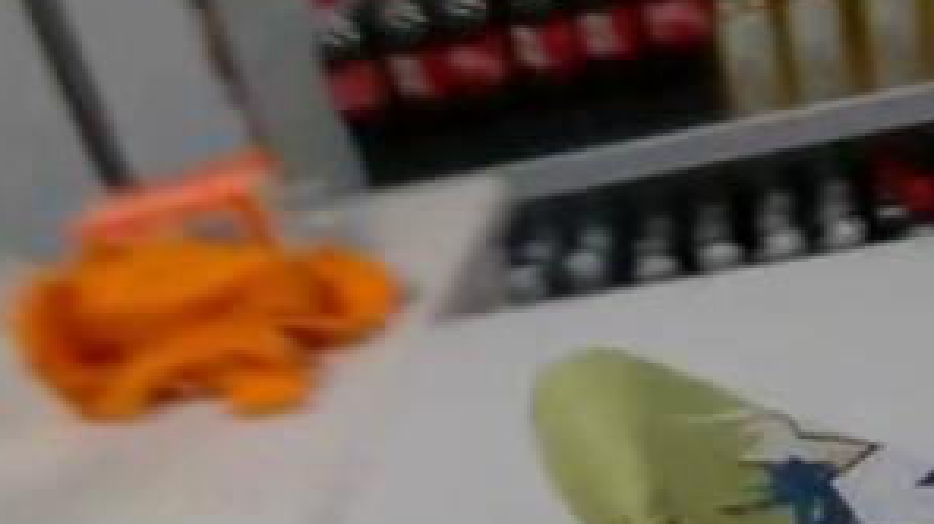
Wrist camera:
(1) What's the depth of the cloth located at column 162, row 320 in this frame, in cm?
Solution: About 68.8 centimetres.
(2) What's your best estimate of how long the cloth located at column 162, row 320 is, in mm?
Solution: close to 244 millimetres
